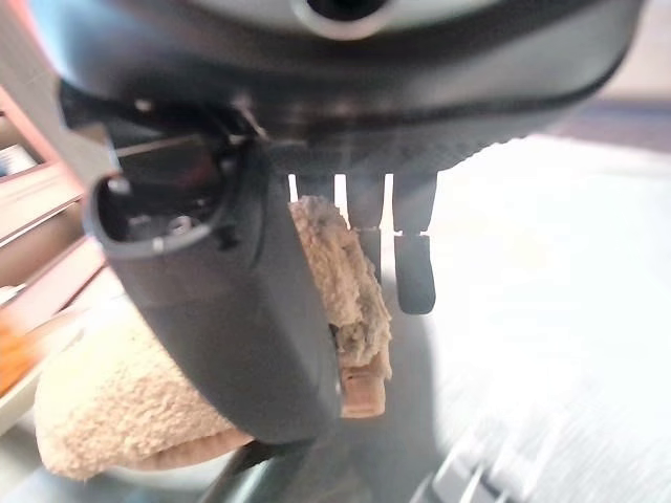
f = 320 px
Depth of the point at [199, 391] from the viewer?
71 mm
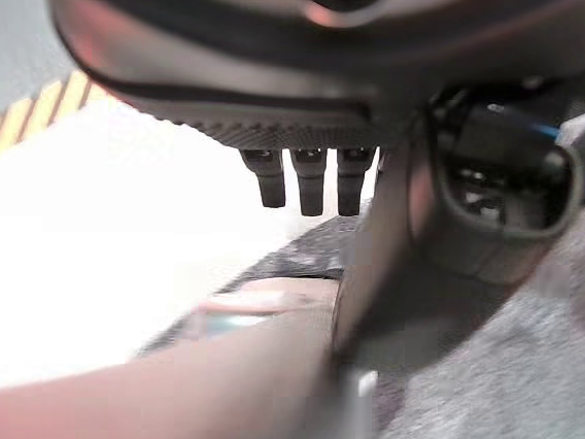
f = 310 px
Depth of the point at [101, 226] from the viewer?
528 mm
